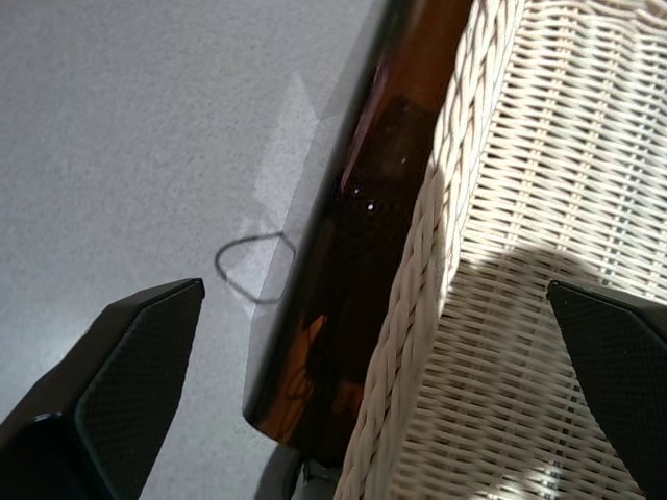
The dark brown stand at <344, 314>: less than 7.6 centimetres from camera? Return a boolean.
False
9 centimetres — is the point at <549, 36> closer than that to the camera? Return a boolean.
False
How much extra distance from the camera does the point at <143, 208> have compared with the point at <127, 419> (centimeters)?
Roughly 42.5 centimetres.
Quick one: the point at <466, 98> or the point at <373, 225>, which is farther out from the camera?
The point at <373, 225>.
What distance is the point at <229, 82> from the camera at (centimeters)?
Roughly 50.3 centimetres.
